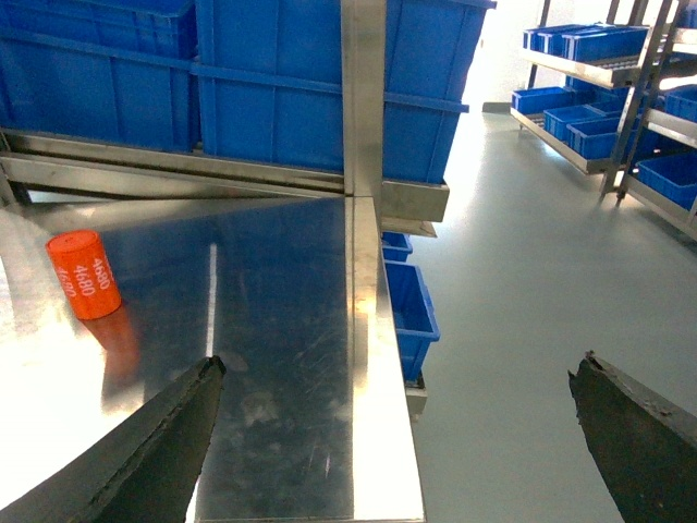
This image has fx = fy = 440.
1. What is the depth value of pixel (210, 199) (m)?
0.739 metres
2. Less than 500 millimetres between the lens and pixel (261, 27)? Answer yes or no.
no
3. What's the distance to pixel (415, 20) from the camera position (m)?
0.685 metres
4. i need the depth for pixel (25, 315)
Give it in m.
0.464 metres
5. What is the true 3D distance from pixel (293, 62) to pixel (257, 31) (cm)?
7.1 centimetres
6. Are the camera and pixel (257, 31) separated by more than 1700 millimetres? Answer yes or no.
no
